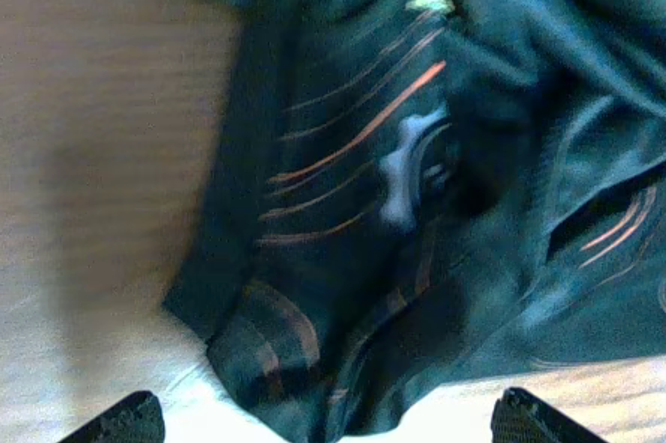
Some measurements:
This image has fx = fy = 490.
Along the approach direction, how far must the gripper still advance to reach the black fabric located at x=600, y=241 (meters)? Roughly 0.06 meters ahead of the tips.
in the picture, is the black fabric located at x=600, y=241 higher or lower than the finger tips The black fabric located at x=600, y=241 is higher in the picture.
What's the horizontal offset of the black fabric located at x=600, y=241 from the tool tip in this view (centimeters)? Best guess: 8 centimeters to the right.
